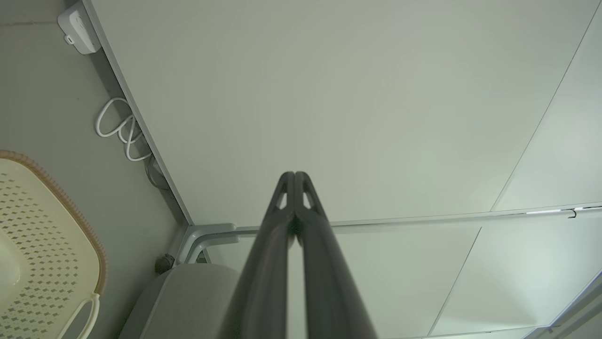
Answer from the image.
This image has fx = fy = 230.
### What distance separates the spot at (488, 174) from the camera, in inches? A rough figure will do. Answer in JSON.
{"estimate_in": 30}

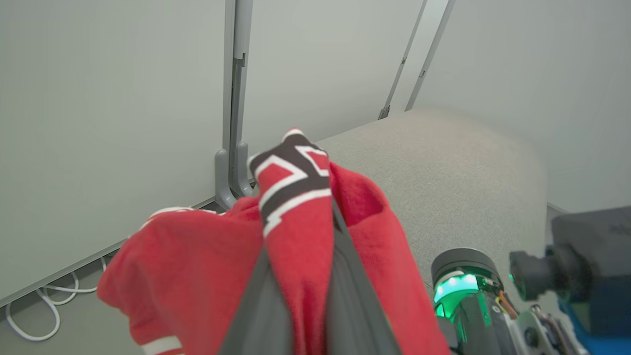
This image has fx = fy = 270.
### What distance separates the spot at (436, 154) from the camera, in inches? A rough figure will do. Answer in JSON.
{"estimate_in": 27}

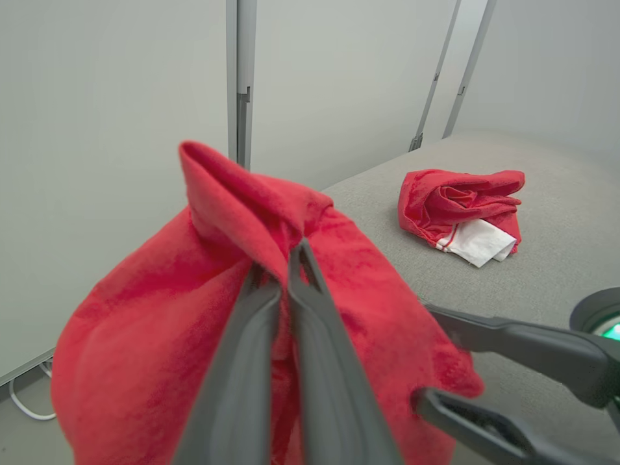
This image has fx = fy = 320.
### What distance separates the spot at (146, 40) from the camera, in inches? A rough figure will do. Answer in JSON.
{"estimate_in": 19}

